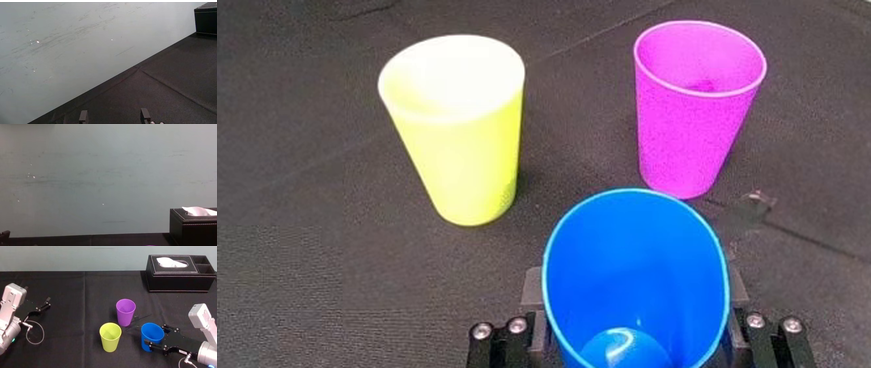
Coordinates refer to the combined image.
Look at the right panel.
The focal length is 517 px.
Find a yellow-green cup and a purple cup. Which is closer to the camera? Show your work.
Yellow-green cup: at (453, 127), depth ≈ 20.8 cm
Purple cup: at (697, 108), depth ≈ 23.4 cm
Depths: 20.8 < 23.4
Closer: yellow-green cup
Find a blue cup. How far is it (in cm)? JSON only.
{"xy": [633, 292], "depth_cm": 19.6}
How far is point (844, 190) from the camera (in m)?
0.299
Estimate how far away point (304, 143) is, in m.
0.308
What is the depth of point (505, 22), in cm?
41.8
